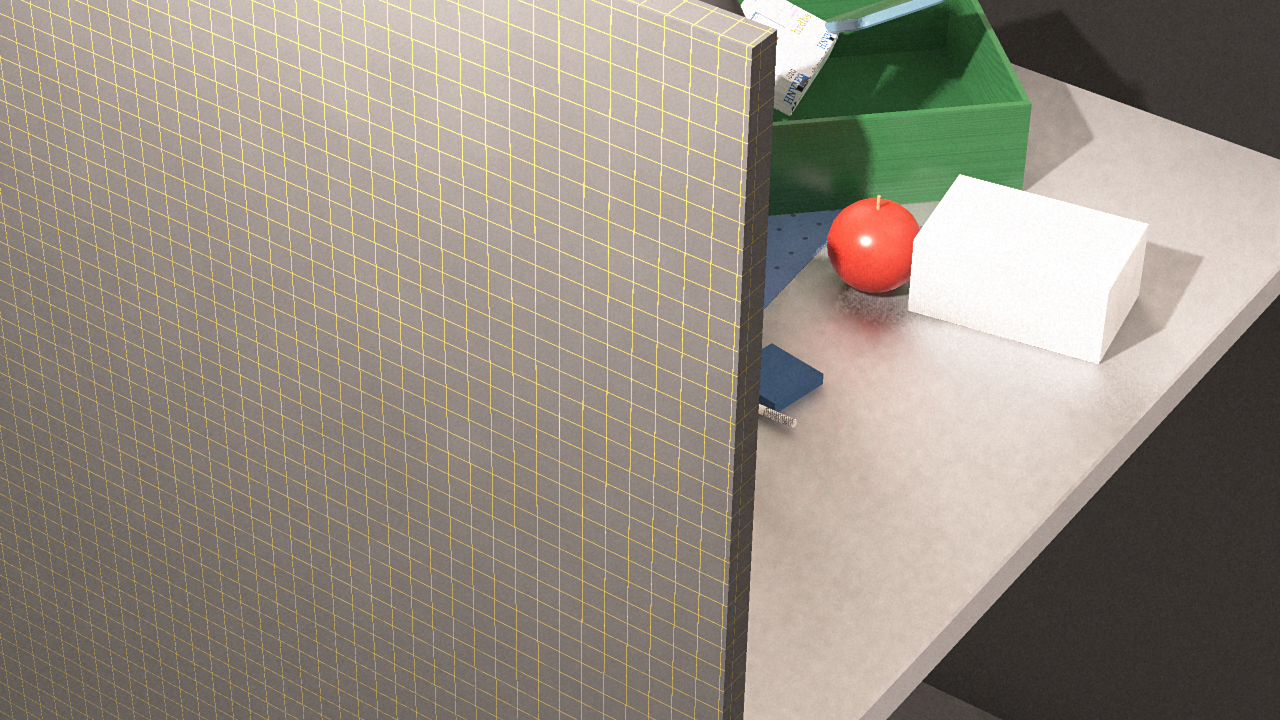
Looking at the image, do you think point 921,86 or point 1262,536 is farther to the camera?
point 1262,536

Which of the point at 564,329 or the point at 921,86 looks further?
the point at 921,86

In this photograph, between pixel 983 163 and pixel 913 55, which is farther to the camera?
pixel 913 55

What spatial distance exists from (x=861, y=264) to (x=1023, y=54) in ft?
1.933

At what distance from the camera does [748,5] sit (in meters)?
2.150

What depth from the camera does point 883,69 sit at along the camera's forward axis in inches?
89.19

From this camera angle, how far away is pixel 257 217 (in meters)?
1.544

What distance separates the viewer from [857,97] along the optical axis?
2.233m

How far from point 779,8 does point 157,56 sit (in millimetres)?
728

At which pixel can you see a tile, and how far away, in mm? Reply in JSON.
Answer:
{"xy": [785, 378], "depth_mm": 1951}

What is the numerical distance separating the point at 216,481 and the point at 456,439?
8.12 inches

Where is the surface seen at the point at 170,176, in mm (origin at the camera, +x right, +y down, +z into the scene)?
(-245, -96, 1570)

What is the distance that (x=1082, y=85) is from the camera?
2.515 m

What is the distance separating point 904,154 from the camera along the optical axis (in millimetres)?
2102

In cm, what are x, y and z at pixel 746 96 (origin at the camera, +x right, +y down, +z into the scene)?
(4.6, -11.4, 130.1)

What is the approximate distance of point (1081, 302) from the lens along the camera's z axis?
1960 millimetres

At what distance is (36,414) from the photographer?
175.9 centimetres

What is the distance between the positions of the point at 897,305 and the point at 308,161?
2.084 feet
